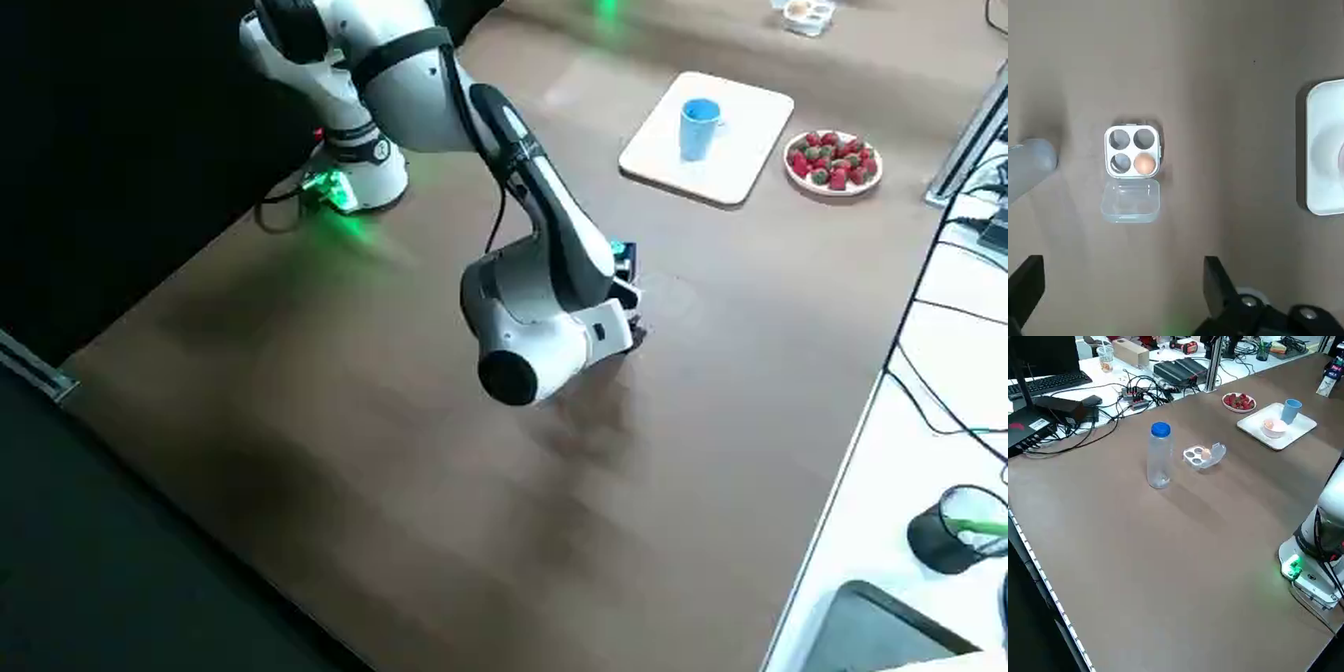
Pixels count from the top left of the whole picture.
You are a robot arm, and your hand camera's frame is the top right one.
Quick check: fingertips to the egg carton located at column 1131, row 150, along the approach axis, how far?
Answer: About 37.8 cm
